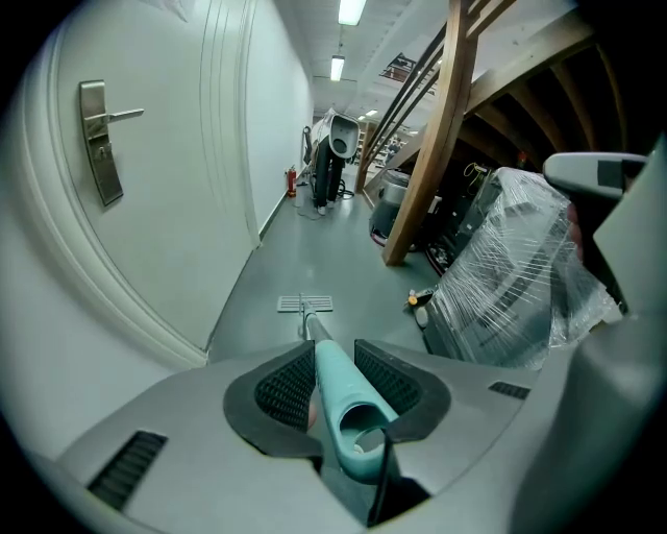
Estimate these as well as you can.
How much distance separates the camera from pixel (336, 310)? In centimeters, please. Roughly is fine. roughly 121 centimeters
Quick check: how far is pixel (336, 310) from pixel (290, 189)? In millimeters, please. roughly 2497 millimeters
